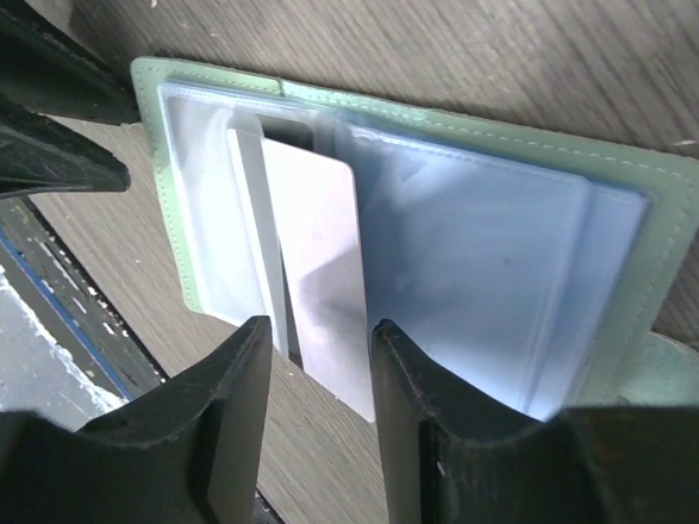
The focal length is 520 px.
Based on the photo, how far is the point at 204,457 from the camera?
0.068 m

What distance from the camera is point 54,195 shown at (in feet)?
0.838

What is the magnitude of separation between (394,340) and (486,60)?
6.4 cm

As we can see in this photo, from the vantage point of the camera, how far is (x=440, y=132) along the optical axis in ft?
0.406

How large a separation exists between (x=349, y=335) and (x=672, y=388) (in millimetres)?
84

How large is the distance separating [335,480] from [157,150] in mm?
167

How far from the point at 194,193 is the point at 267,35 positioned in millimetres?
65

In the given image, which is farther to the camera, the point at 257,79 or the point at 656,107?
the point at 257,79

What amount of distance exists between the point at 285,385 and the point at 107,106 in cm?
13.0

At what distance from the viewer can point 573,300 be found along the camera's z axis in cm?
12.3

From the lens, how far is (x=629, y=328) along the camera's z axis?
0.403 feet

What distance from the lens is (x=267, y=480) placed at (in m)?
0.286

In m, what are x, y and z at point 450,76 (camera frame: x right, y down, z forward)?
(0.023, -0.041, 0.116)

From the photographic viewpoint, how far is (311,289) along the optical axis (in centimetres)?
15.9

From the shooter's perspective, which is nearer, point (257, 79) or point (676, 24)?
point (676, 24)

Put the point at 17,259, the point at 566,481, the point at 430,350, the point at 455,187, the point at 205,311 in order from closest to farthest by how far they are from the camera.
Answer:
the point at 566,481 → the point at 455,187 → the point at 430,350 → the point at 205,311 → the point at 17,259

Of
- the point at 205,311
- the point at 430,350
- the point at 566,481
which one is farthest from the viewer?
the point at 205,311

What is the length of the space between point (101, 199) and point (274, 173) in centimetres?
12.2

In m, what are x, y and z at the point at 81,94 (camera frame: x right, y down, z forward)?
(-0.089, -0.056, 0.167)

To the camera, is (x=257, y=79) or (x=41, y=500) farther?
(x=257, y=79)

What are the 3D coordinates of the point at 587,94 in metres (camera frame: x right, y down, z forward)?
(0.047, -0.033, 0.104)

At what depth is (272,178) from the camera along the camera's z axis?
15.1 centimetres

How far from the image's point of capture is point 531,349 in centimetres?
13.4
